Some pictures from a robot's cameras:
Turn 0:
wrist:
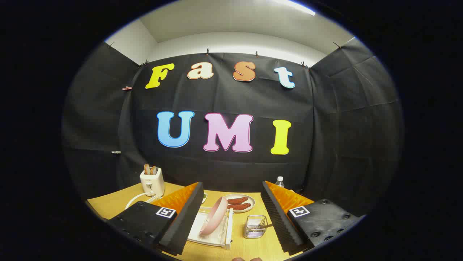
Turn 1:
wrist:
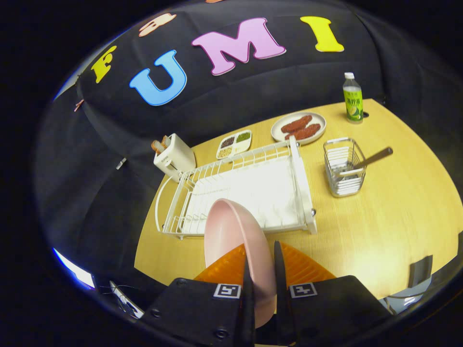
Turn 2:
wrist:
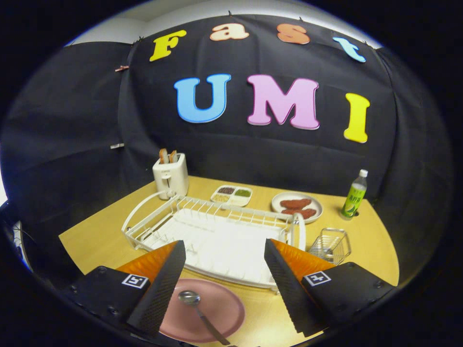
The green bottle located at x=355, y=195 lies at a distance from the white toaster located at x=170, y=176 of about 0.669 m.
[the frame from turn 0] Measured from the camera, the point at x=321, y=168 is 0.774 m away.
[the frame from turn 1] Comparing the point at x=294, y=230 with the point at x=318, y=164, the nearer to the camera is the point at x=294, y=230.
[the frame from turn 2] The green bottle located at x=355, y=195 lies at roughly 0.417 m from the camera.
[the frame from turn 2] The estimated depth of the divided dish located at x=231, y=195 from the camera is 0.643 m.
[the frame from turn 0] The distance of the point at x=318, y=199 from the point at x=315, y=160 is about 0.419 m.
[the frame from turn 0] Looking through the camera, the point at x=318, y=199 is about 0.678 m away.
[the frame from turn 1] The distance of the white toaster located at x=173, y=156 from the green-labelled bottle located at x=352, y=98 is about 0.660 m.
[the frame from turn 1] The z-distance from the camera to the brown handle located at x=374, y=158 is 0.172 m.
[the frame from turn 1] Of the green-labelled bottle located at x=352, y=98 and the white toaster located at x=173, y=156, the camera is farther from the white toaster.
